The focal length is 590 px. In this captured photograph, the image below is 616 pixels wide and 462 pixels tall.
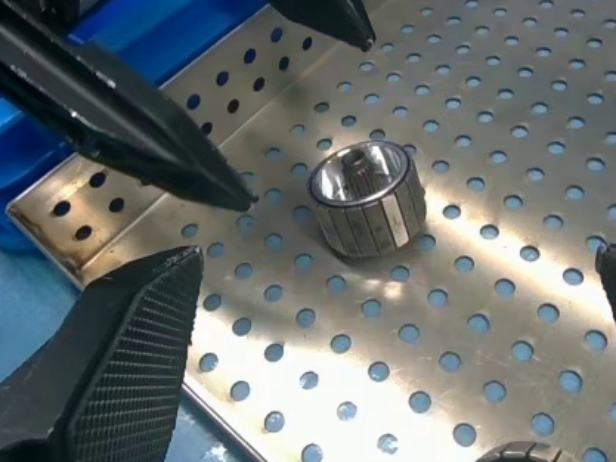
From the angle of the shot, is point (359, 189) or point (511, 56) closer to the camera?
point (359, 189)

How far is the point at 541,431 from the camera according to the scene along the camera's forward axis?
0.170 m

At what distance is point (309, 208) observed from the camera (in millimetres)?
228

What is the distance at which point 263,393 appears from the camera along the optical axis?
0.191m

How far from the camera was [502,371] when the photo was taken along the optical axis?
0.181 m

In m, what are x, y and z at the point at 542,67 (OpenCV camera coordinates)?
(0.102, -0.071, 0.246)

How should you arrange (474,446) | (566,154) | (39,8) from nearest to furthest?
(39,8)
(474,446)
(566,154)

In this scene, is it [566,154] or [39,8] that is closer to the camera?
[39,8]

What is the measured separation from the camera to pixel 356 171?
0.646ft

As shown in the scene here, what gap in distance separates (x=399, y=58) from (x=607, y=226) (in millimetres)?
119

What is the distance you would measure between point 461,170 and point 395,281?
5.4 cm

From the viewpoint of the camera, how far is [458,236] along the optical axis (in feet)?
0.688

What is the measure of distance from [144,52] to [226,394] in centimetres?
12.2

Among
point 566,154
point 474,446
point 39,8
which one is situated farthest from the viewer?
point 566,154

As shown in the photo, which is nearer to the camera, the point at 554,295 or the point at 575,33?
the point at 554,295

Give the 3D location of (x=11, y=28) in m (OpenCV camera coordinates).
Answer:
(-0.066, -0.045, 0.129)

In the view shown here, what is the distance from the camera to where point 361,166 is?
197 mm

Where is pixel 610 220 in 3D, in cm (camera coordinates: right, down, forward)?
(10.6, -0.4, 20.1)

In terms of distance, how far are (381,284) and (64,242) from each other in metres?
0.115

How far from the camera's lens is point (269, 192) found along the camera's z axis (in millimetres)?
237

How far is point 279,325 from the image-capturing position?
0.204 meters

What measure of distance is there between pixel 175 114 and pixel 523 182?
0.138 metres

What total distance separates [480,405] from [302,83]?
0.526 feet
